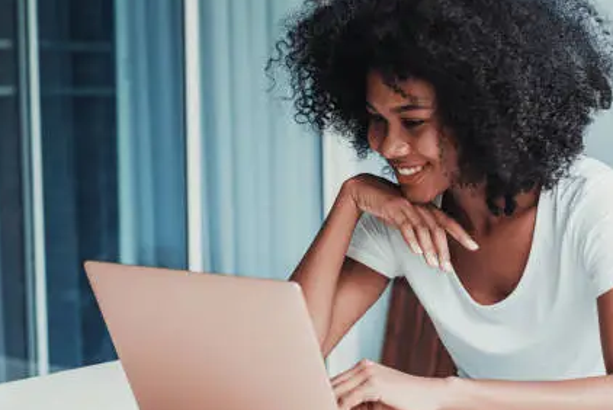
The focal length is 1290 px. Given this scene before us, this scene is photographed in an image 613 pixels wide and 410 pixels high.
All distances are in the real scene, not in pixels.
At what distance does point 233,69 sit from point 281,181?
37cm

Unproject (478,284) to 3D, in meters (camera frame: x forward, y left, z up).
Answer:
(2.01, -0.27, -0.12)

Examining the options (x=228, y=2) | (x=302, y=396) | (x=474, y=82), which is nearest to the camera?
(x=302, y=396)

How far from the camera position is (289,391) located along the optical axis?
4.64 ft

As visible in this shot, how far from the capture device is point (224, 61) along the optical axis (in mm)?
3607

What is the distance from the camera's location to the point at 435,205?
2.08 meters

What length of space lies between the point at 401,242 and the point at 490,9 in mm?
435

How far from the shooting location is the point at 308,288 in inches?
81.4

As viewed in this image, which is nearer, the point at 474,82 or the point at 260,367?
the point at 260,367

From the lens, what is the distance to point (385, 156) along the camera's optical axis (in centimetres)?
193

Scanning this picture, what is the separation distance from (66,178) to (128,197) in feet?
0.69

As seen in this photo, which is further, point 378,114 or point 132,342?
point 378,114

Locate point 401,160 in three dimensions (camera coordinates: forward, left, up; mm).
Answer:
(1944, -143, 67)

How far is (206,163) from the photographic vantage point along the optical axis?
141 inches

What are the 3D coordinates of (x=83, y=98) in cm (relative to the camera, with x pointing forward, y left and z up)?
(322, 56, 27)

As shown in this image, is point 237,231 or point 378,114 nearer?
point 378,114

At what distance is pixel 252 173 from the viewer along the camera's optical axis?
369 cm

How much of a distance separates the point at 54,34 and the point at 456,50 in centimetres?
157

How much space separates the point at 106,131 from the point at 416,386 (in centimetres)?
188

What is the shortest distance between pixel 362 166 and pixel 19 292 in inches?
48.9

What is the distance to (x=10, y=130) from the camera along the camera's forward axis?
305 centimetres

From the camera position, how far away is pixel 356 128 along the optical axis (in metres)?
2.22

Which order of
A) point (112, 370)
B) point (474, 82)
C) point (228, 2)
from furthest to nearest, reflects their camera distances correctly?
point (228, 2) > point (112, 370) > point (474, 82)
